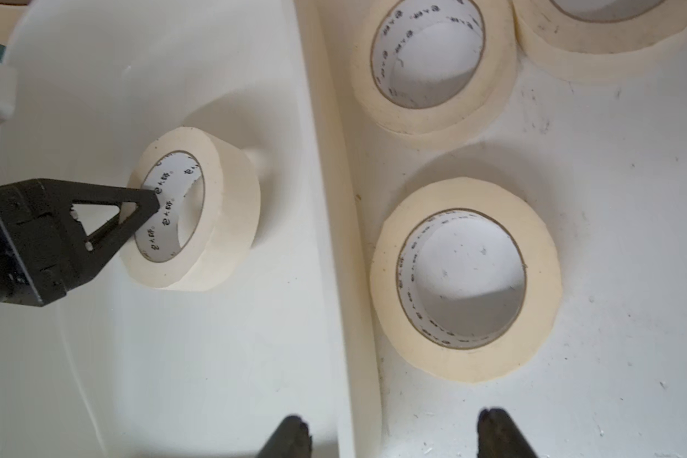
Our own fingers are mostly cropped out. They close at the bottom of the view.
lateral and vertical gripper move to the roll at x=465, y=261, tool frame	right by 6 centimetres, down by 5 centimetres
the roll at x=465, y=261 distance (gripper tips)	18 centimetres
